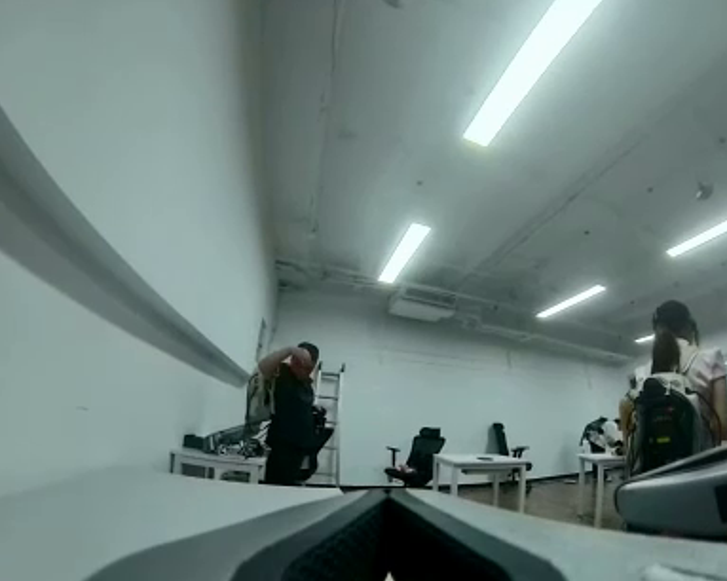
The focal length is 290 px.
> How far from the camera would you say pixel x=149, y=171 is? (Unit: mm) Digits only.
878
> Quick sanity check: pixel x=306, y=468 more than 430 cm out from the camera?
No.
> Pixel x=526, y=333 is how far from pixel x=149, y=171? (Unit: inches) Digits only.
203.3
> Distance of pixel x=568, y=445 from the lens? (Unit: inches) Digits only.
168.2
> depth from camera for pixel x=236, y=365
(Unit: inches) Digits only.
94.7
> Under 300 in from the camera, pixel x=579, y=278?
Yes.
